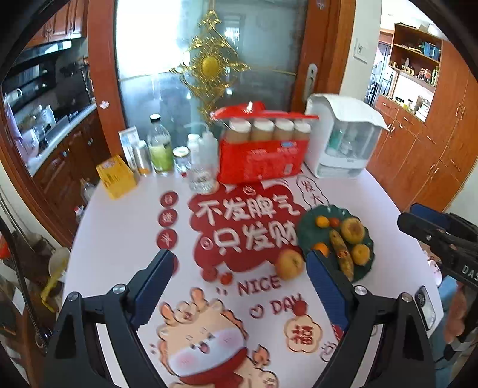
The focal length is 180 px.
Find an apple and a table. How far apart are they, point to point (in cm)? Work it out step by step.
Apple: at (289, 264), depth ≈ 33.7 cm
Table: at (125, 233), depth ≈ 41.3 cm
Offset in the image plane ≈ 39.7 cm
Depth offset = 41.3 − 33.7 = 7.6 cm
Total distance = √(offset in the image plane² + depth offset²) = √(39.7² + 7.6²) = 40.4 cm
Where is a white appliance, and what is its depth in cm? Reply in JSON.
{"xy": [343, 139], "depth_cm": 51.8}
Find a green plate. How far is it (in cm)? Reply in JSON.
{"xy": [304, 229], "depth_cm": 44.1}
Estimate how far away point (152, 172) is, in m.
0.580
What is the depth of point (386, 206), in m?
0.557
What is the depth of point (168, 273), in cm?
10.2
